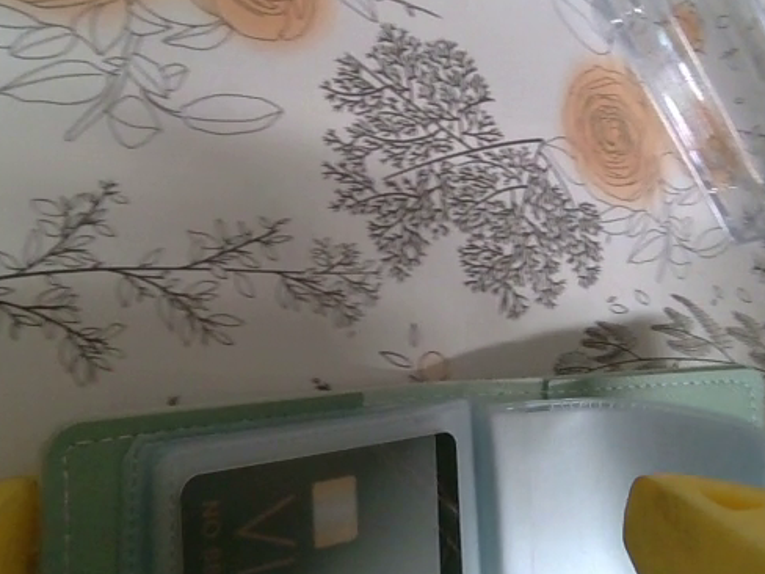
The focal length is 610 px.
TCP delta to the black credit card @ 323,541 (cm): left by 0.8, down by 1.2, forward by 0.3
